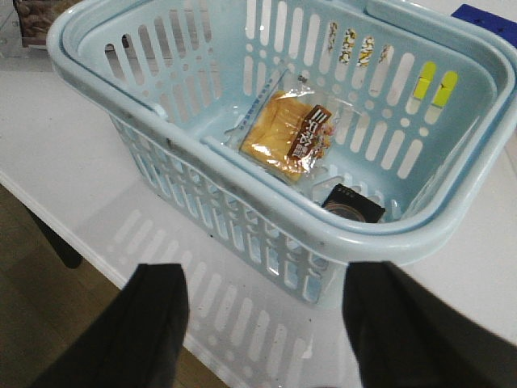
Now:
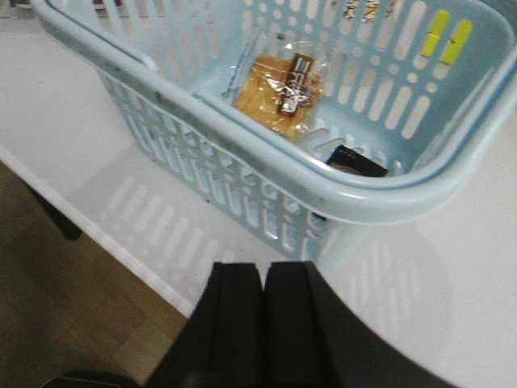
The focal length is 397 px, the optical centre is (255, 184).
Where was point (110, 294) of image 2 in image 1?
hidden
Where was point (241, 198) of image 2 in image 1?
[243, 235]
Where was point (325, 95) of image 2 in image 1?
hidden
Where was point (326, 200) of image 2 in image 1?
[326, 244]
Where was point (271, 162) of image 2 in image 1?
[274, 206]
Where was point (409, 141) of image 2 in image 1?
[405, 181]
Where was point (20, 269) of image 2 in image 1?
[18, 298]
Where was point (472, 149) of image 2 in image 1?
[461, 196]
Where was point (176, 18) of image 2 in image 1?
[183, 63]
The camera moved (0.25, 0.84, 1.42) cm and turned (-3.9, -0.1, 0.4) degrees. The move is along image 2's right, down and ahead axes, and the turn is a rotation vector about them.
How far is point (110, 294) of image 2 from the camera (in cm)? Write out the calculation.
Same point in image 1: hidden, so can't triangulate
Depth ≈ 117.6 cm
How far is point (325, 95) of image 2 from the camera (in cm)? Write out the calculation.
Same point in image 1: hidden, so can't triangulate
Depth ≈ 43.3 cm
